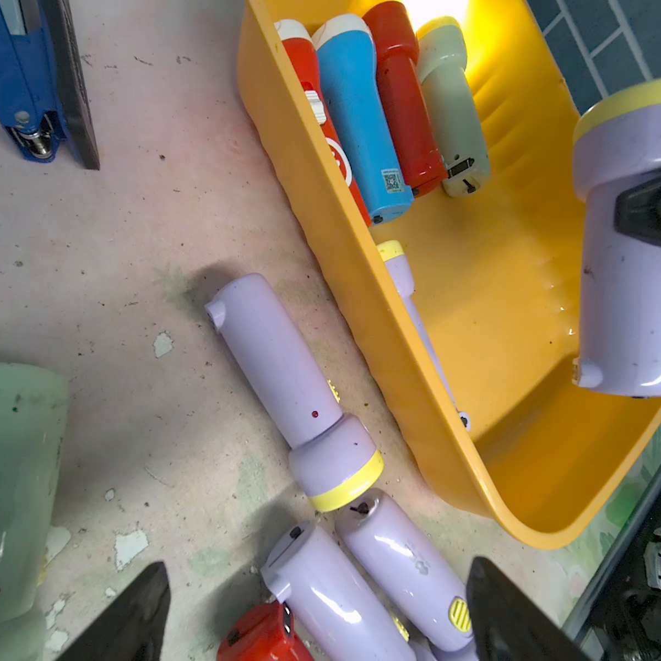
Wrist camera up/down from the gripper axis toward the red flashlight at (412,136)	up
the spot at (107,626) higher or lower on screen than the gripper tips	lower
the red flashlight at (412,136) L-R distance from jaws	2.5 inches right
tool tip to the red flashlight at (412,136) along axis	8.7 inches
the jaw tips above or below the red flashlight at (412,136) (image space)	below
